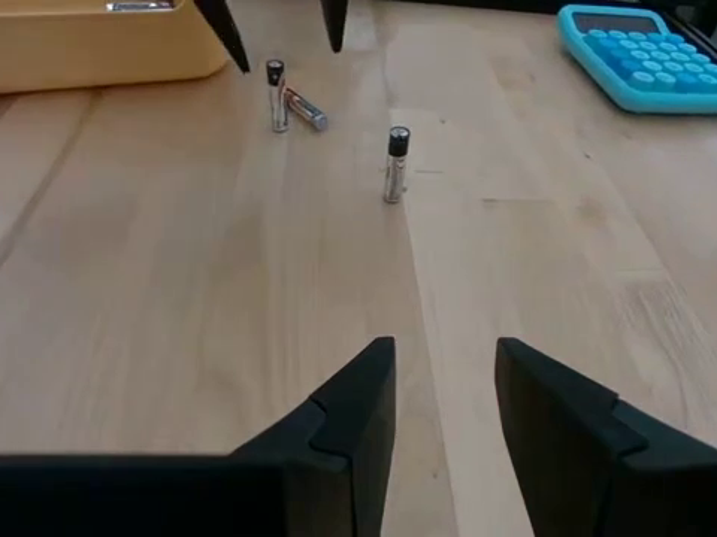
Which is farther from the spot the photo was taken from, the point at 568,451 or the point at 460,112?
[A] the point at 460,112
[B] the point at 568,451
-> [A] the point at 460,112
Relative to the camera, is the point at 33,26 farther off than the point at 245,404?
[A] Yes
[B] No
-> [A] Yes
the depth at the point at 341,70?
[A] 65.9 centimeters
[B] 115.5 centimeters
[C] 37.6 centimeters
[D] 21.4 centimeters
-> [C] 37.6 centimeters
